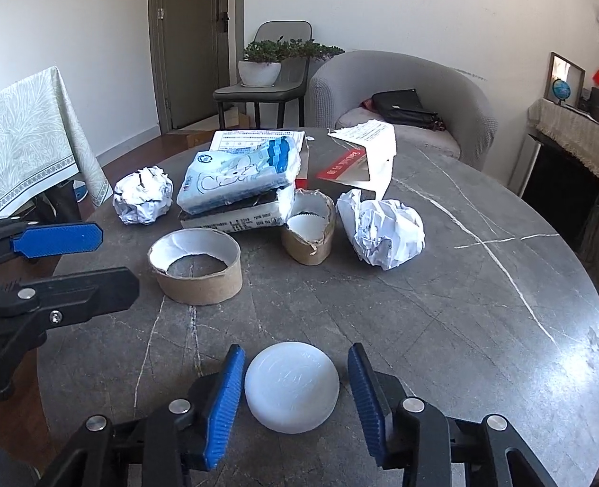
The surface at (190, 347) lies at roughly 5.0 in from the camera.
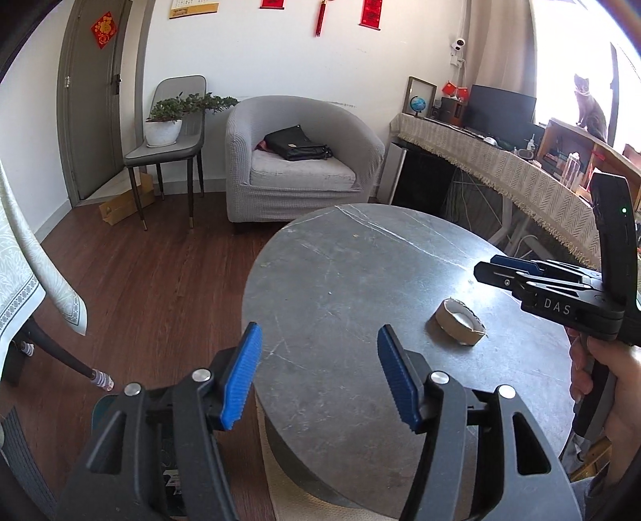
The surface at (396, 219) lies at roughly 16.0 in from the camera.
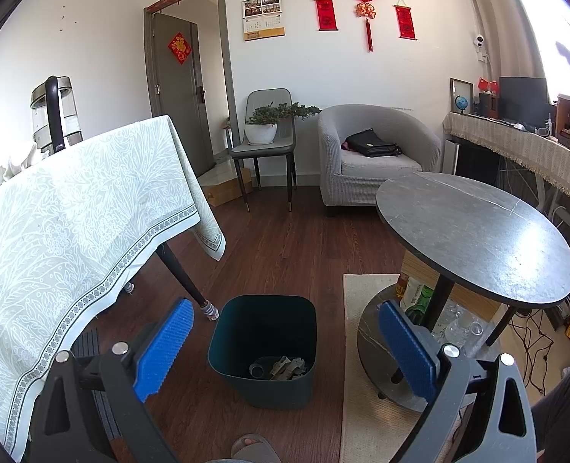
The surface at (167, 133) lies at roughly 18.4 in from the camera.
